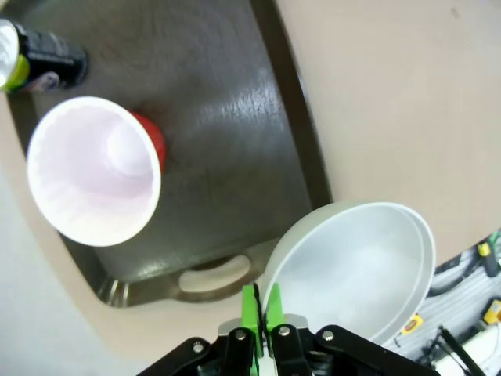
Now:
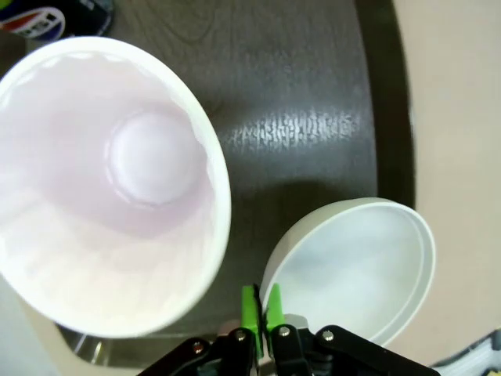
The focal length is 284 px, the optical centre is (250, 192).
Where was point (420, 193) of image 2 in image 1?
[335, 136]
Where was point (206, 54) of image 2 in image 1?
[153, 73]
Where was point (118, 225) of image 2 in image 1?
[117, 194]
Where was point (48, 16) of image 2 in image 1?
[48, 78]
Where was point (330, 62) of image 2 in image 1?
[238, 57]
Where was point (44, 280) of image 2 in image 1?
[77, 225]
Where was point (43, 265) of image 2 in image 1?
[76, 218]
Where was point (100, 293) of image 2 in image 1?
[109, 226]
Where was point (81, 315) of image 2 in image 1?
[99, 237]
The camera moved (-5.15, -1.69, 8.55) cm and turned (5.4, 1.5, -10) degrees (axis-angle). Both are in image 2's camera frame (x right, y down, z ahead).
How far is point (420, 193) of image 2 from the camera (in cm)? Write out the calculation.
Match in image 1: (335, 136)
Lens distortion: too large to triangulate
Depth by eye ≈ 20.2 cm
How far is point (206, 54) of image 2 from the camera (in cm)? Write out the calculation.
Match in image 1: (153, 73)
Lens distortion: too large to triangulate
Depth by eye ≈ 16.5 cm
